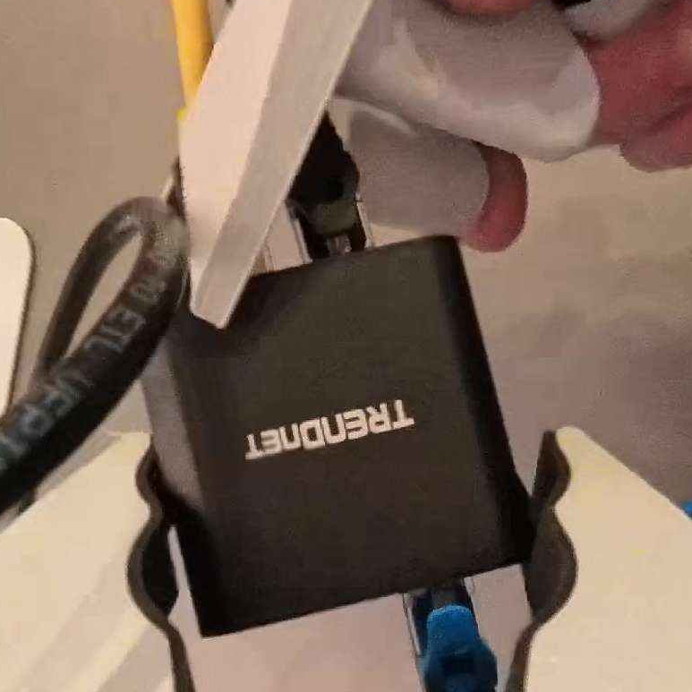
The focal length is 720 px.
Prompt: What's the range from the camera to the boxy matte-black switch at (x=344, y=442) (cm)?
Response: 10.8 cm

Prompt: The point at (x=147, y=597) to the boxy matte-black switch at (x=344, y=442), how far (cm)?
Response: 3.6 cm

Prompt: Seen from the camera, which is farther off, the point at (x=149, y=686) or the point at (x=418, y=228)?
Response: The point at (x=418, y=228)

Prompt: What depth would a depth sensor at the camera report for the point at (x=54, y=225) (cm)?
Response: 40.3 cm

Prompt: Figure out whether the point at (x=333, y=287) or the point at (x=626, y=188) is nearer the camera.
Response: The point at (x=333, y=287)

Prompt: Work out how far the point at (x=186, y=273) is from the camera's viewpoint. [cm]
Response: 10.0 cm

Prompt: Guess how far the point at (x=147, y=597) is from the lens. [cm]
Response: 8.9 cm

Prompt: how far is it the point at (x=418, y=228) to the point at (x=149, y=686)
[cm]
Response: 11.5 cm

